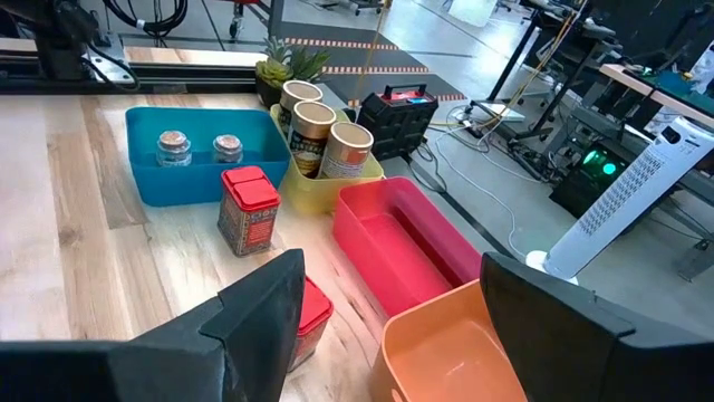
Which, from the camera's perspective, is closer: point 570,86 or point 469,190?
point 469,190

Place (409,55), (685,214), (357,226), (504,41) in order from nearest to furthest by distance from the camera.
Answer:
(357,226) < (685,214) < (409,55) < (504,41)

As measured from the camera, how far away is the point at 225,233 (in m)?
0.422

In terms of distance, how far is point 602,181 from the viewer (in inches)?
95.24

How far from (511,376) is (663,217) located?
345.4 centimetres

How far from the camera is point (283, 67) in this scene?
0.645m

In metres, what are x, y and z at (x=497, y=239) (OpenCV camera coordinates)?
(0.781, 0.209, 2.095)

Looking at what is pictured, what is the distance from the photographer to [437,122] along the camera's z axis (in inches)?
122.35

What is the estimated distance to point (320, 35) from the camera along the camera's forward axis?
397.0 cm

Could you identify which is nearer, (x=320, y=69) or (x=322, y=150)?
(x=322, y=150)

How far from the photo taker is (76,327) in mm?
310

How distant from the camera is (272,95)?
63.8 centimetres

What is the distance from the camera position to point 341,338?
0.378 meters

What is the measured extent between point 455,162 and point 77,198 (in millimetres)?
2490

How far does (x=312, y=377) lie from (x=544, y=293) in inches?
12.24

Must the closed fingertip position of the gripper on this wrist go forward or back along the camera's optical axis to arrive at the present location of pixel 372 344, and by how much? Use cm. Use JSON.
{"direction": "forward", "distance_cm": 27.4}

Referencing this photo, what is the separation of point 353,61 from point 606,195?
2680 mm

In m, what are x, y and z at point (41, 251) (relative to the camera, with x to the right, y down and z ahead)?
(-0.311, 0.047, 0.350)

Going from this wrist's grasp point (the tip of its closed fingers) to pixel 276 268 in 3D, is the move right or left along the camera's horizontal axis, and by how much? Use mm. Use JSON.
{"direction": "left", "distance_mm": 32}

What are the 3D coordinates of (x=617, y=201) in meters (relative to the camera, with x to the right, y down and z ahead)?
(1.156, -0.008, 1.630)

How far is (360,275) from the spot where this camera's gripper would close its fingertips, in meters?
0.347

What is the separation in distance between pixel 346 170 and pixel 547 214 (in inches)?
93.00

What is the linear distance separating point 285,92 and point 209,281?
0.279 m

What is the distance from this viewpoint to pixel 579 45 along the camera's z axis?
280.7 cm

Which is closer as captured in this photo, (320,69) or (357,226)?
(357,226)

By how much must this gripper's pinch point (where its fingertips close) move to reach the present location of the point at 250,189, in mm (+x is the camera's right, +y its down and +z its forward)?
(-129, -33, 278)

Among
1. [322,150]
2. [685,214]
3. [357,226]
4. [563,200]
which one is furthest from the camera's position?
[685,214]
